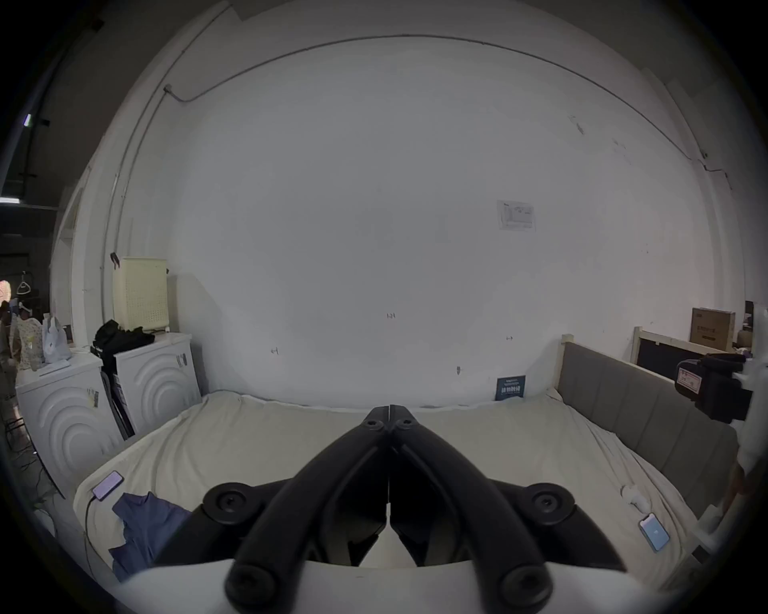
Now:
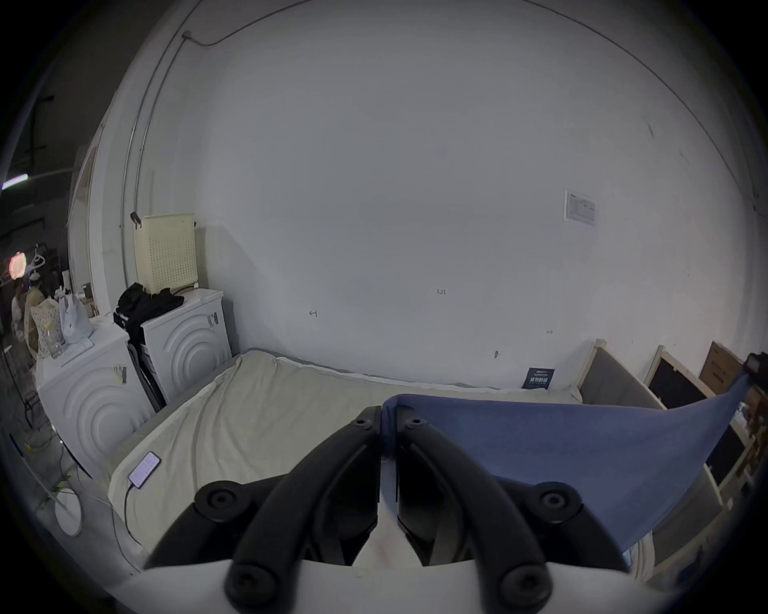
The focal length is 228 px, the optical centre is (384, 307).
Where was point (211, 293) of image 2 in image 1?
[181, 335]
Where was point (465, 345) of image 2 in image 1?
[424, 366]
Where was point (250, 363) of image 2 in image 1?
[216, 401]
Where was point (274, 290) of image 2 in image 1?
[238, 330]
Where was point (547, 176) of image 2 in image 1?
[477, 192]
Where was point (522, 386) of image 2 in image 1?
[494, 399]
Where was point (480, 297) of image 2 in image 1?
[429, 315]
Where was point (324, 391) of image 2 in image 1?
[286, 422]
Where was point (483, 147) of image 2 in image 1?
[413, 178]
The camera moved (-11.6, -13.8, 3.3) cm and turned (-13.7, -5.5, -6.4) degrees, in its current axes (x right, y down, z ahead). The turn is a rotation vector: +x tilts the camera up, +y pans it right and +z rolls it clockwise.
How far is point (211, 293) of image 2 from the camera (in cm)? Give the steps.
Same point in image 1: (181, 335)
Lens distortion: too large to triangulate
Estimated depth ≈ 109.7 cm
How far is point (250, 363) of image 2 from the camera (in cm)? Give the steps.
Same point in image 1: (216, 401)
Lens distortion: too large to triangulate
Estimated depth ≈ 105.9 cm
